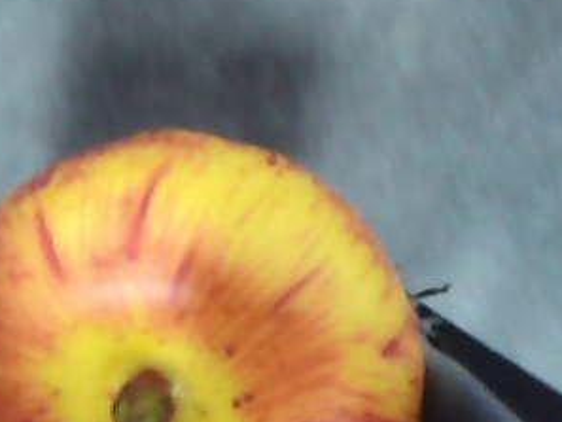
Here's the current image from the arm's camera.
| range to the apple located at 167,373 | 9.5 cm |
| point 263,405 depth (from camera) | 9.6 cm |
| point 561,373 or point 383,267 farther away | Point 561,373 |
| depth to point 453,99 | 16.3 cm |
